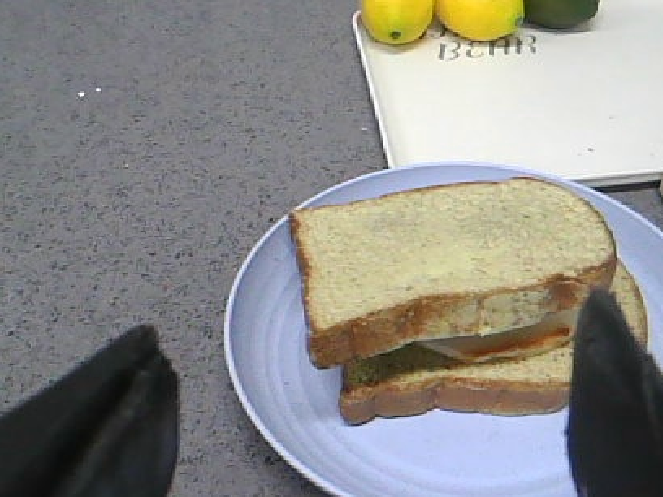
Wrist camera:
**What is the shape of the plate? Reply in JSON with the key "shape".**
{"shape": "round"}

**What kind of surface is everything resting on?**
Everything rests on a dark grey, speckled surface.

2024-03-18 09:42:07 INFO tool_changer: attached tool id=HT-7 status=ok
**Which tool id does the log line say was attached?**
HT-7

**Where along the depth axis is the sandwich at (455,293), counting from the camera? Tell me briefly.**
Roughly 31.7cm.

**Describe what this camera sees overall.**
A sandwich made with two slices of bread sits on a pale-blue plate, with dark, blurry gripper fingers at the lower corners. Behind it is a white board or tray with dark lettering, and two yellow fruits and a dark green one lie along its far side.

